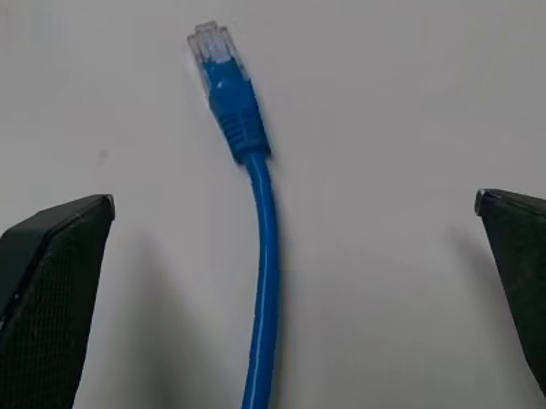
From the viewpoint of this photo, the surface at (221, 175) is thirteen centimetres away.
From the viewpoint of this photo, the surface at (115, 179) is thirteen centimetres away.
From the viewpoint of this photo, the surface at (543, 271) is eight centimetres away.
